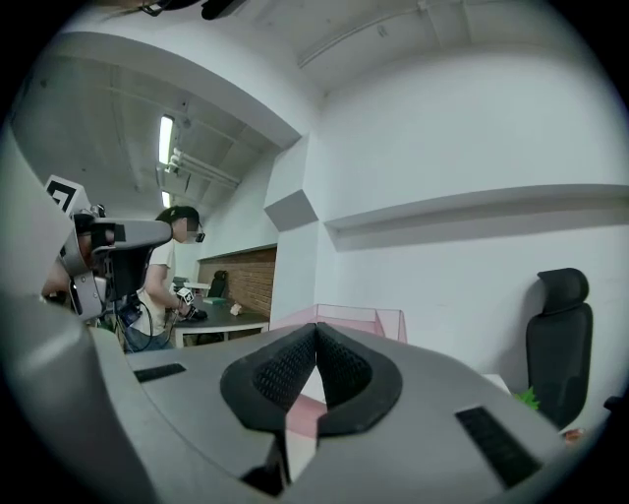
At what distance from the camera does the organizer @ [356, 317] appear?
519 mm
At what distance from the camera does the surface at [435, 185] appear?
499 mm
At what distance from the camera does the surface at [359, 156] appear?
796 mm
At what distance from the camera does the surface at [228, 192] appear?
3046 mm
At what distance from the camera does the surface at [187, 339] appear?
1704 mm
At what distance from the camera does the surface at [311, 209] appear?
844 mm
